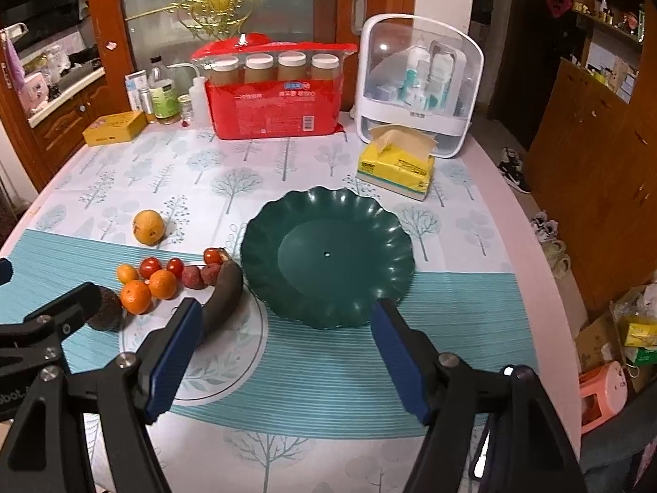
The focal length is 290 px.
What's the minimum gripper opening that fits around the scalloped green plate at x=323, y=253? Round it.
Around 9 inches.
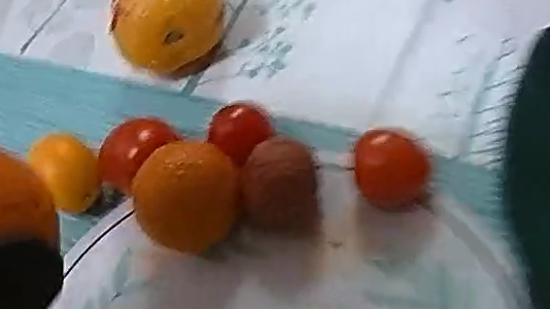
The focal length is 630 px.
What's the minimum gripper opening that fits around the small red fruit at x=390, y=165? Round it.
Around 1 inch.
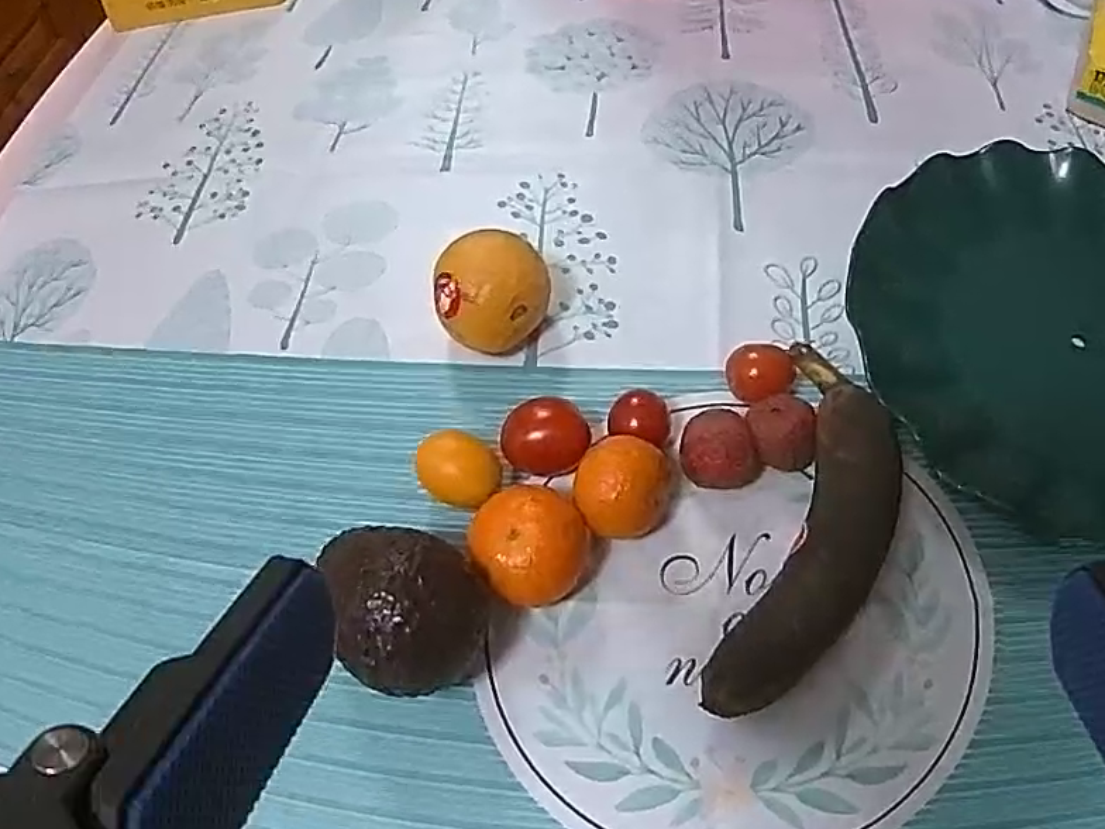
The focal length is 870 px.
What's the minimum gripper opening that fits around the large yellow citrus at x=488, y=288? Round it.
Around 2 inches.
